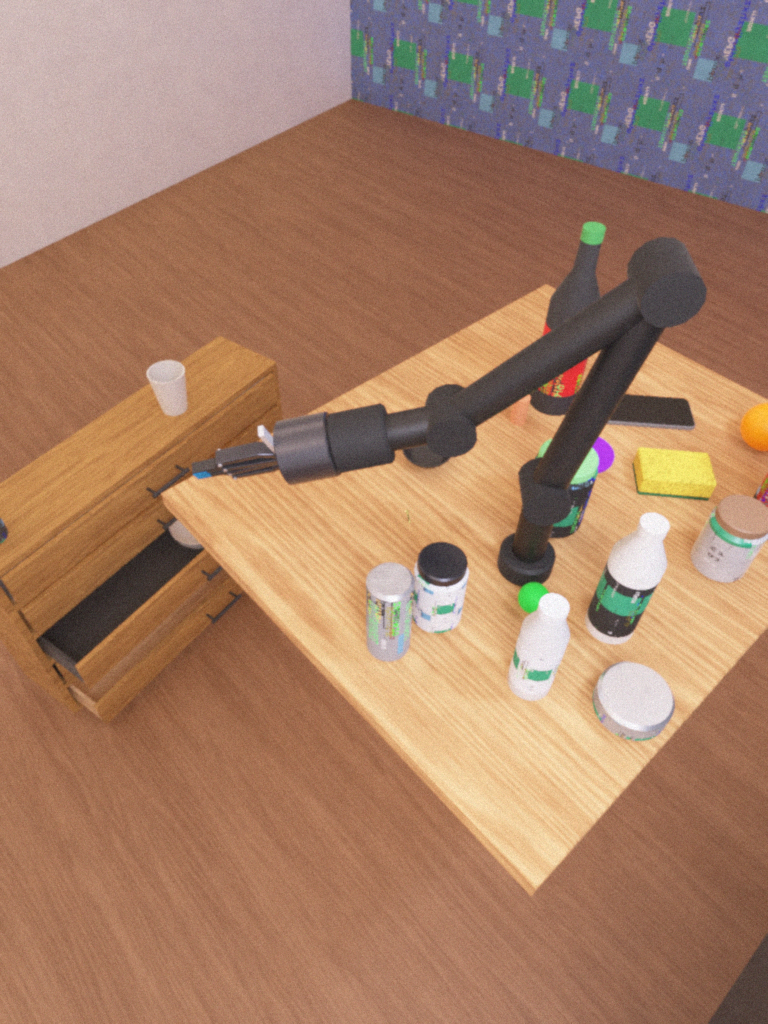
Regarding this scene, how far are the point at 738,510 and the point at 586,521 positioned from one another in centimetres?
19.8

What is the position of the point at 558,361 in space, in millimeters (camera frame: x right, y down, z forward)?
(169, -146, 698)

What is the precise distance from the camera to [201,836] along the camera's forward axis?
5.261 ft

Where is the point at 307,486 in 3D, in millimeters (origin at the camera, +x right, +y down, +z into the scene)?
(-112, -37, 1056)

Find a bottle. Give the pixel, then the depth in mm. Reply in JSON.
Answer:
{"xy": [539, 648], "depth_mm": 753}

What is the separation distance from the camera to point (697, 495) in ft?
3.421

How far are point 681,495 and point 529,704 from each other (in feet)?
1.388

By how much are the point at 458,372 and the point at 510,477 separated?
0.260 meters

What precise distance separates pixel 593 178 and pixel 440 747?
388.6 cm

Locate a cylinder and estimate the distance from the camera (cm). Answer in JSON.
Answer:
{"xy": [520, 411], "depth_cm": 113.1}

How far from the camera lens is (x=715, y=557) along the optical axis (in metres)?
0.922

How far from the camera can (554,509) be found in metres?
0.832

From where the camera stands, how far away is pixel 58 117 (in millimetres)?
3104

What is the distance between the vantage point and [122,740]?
5.736 ft

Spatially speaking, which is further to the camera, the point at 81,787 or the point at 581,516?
the point at 81,787

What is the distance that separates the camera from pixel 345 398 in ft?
3.909

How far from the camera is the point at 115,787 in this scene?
1673 millimetres

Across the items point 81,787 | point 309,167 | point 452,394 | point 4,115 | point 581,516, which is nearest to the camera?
point 452,394

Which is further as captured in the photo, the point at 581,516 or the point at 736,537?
the point at 581,516
